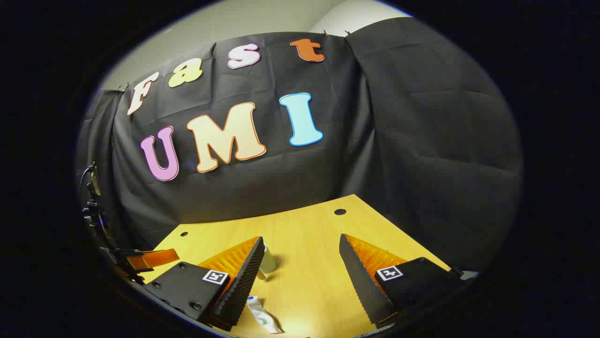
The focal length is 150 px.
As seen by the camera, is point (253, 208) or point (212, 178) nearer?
point (212, 178)

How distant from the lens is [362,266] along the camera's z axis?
8.1 centimetres

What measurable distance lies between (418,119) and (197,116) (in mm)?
1097

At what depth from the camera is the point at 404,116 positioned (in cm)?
59.6

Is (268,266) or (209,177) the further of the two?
(209,177)

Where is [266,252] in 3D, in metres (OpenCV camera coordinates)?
(-0.089, 0.243, 0.349)

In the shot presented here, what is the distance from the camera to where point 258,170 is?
69.7cm

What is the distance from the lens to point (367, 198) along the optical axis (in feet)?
2.751

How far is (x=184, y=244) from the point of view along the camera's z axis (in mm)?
511

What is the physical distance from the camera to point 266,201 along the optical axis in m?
0.747

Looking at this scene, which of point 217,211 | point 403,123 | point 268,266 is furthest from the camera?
point 217,211

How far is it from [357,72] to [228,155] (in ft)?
3.233

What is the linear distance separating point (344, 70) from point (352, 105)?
301 millimetres

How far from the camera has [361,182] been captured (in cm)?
81.6

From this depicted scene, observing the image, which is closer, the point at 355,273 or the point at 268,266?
the point at 355,273

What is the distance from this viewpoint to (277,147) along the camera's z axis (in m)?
0.699

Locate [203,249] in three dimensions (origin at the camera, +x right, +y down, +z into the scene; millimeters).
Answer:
(-419, 379, 477)

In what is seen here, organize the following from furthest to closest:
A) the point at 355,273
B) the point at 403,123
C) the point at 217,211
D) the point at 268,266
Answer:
1. the point at 217,211
2. the point at 403,123
3. the point at 268,266
4. the point at 355,273

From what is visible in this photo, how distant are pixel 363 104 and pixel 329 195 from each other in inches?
25.32

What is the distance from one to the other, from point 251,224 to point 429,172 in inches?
36.09

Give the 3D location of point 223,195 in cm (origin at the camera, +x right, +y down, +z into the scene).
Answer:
(-39.2, 13.2, 69.6)

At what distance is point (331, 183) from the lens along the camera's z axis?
0.783 metres

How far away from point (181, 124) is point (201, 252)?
2.250 feet
